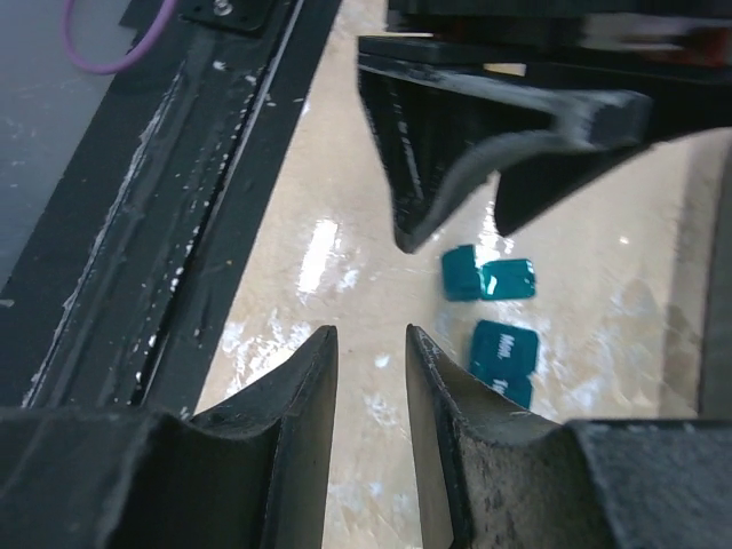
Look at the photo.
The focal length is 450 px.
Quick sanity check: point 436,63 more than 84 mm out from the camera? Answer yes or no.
Yes.
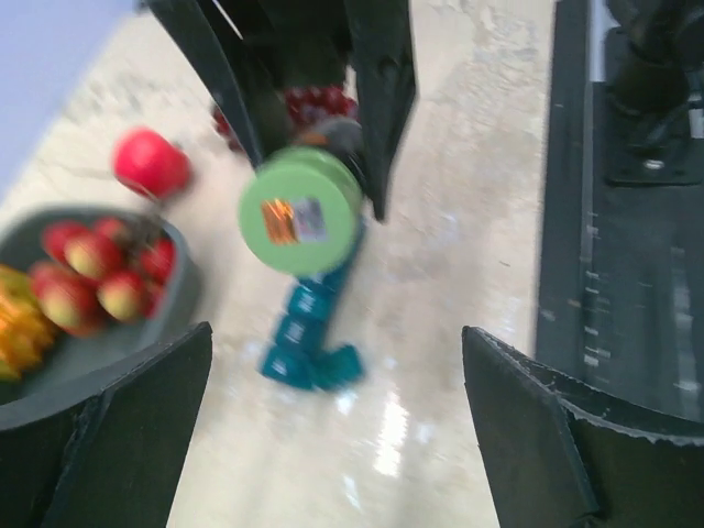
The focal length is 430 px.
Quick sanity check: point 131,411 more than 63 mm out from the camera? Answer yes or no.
Yes.
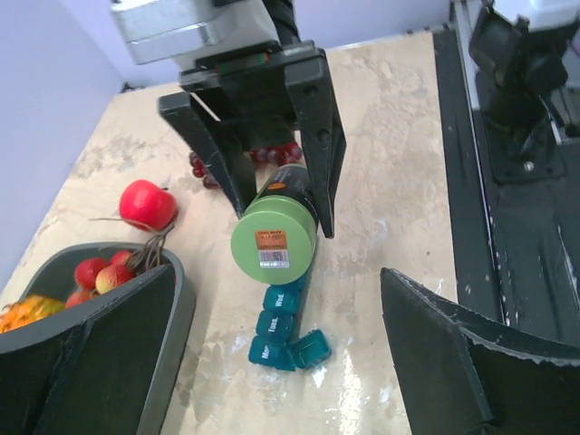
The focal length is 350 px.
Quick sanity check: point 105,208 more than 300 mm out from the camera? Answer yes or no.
Yes.
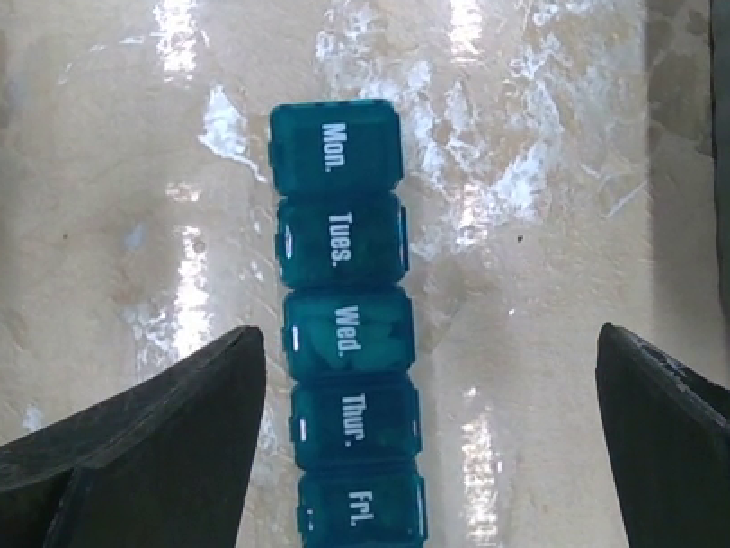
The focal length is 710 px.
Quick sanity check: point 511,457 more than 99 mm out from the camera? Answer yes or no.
Yes.
